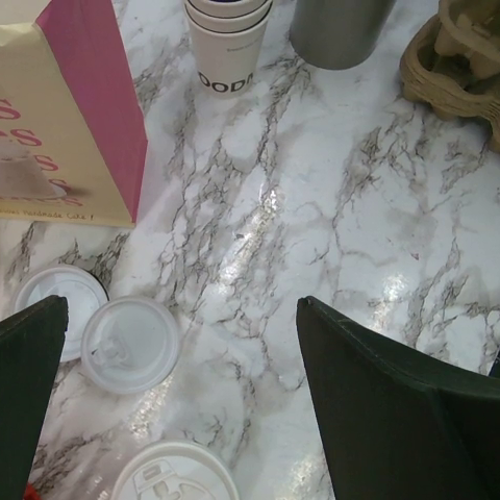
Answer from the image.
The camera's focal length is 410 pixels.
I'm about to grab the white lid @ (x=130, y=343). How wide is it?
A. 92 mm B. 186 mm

A.

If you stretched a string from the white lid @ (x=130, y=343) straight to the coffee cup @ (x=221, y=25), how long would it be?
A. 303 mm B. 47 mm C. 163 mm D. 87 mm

A.

